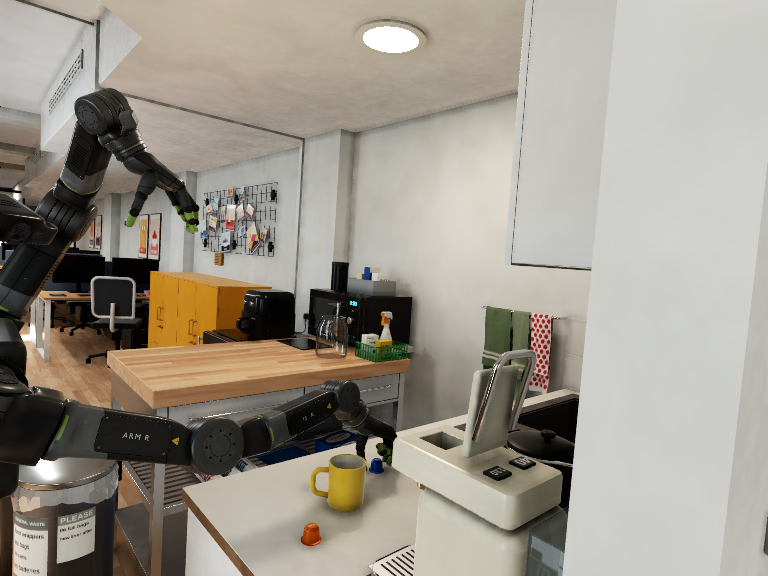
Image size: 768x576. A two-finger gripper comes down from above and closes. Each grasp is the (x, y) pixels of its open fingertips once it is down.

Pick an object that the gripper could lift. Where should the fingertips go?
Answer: [[291, 540], [330, 535]]

